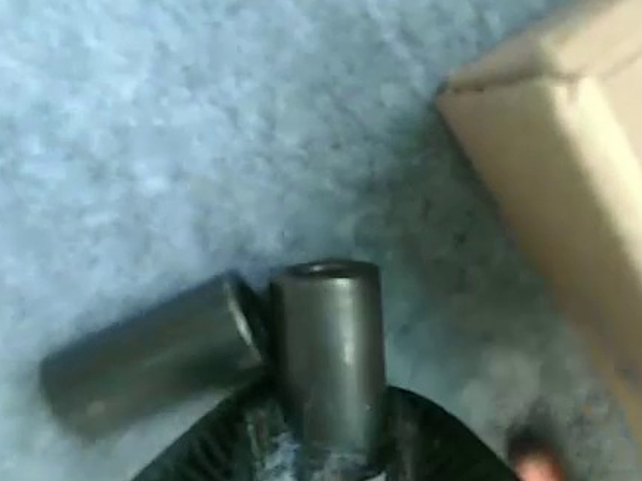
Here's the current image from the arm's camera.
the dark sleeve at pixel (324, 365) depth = 101 millimeters
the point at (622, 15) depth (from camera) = 62 millimeters
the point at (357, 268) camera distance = 106 millimeters
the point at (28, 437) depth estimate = 123 millimeters
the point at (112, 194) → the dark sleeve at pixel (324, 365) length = 46 millimeters
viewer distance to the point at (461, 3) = 108 millimeters
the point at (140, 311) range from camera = 118 millimeters
